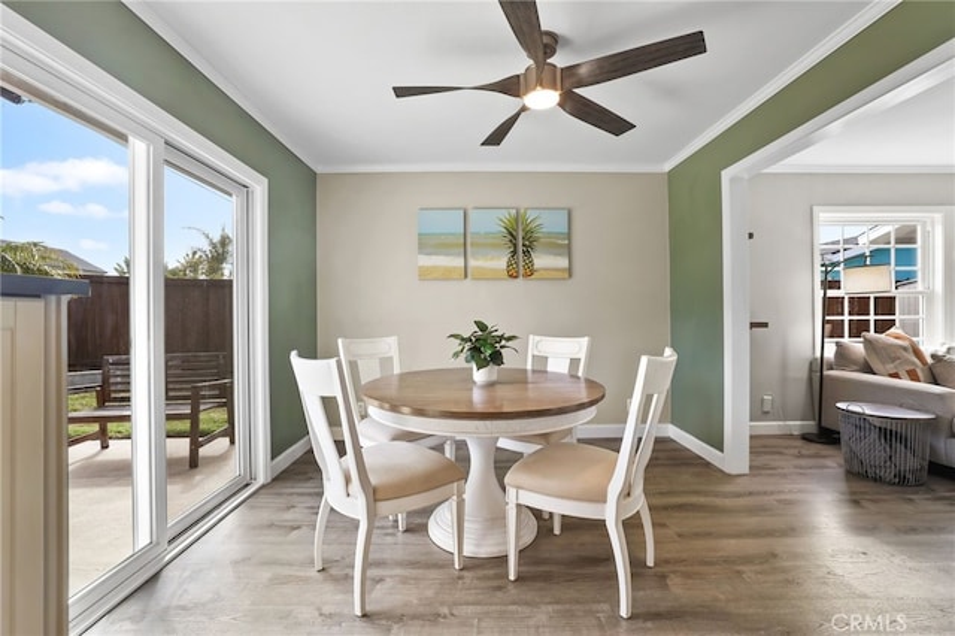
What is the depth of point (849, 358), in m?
3.416
